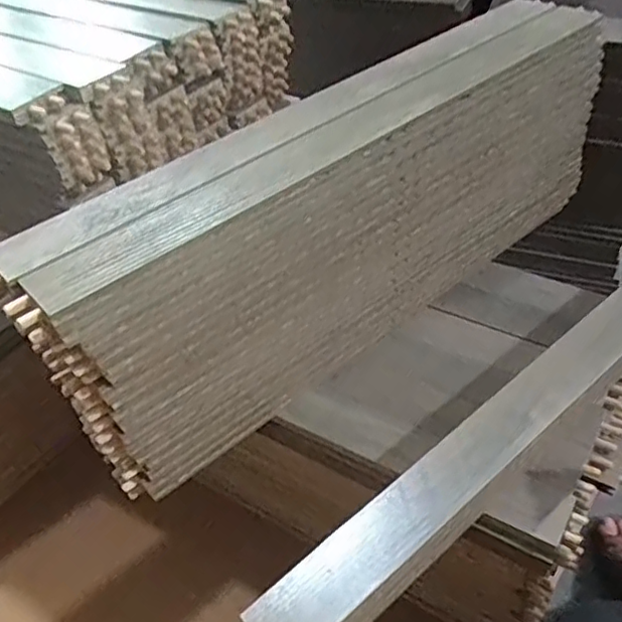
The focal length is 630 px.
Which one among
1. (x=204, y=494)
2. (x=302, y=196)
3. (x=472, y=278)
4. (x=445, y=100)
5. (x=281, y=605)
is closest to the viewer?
(x=281, y=605)

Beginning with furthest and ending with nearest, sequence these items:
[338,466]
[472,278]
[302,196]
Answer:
[472,278] > [338,466] > [302,196]

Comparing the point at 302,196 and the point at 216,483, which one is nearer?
the point at 302,196

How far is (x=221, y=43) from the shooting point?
67.6 cm

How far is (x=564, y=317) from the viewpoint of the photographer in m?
0.754

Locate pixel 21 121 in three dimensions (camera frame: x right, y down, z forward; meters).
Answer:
(-0.244, -0.160, 0.559)

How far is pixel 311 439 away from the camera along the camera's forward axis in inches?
25.86

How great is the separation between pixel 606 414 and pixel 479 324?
170 mm

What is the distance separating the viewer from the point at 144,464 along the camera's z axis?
1.896 feet

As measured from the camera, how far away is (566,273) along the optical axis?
0.984 m

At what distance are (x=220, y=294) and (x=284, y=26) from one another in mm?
365

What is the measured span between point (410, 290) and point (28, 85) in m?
0.430

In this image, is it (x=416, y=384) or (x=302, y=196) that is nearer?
(x=302, y=196)

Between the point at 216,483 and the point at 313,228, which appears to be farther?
the point at 216,483

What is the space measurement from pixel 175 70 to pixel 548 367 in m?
0.472

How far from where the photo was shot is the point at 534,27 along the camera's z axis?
2.298ft

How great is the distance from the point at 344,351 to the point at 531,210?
295mm

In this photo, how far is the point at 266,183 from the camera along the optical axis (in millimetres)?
517

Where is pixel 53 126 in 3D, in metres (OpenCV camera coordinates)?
(-0.221, -0.159, 0.567)

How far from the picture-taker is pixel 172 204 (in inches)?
19.95

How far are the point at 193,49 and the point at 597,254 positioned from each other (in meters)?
0.651

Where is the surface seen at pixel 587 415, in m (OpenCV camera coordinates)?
(0.274, 0.104, 0.613)

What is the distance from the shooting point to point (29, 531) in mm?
833
